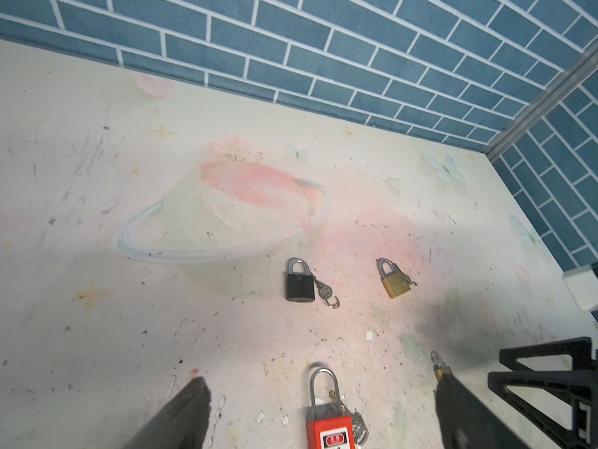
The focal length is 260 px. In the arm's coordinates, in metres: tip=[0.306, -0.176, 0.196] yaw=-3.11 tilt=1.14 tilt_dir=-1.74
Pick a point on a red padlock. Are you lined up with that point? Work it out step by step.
Red padlock: pixel (328, 426)
Going straight down, the gripper lands at: (231, 421)
Error right in the image ≈ 0.083 m
Error up in the image ≈ -0.004 m
Image right, in the arm's axes = (cos(yaw), sin(yaw)) = (cos(-3.11), sin(-3.11)) = (-1.000, -0.032)
Image up, in the arm's axes = (-sin(yaw), cos(yaw)) = (0.032, -1.000)
Move = error right · image right + error up · image up = 0.083 · (-1.000, -0.032) + (-0.004) · (0.032, -1.000) = (-0.083, 0.001) m
New position = tip + move = (0.306, -0.176) + (-0.083, 0.001) = (0.223, -0.175) m
Length of the move = √((-0.083)² + 0.001²) = 0.083 m
Lined up (within 0.02 m)? 0.083 ≥ 0.02, so no
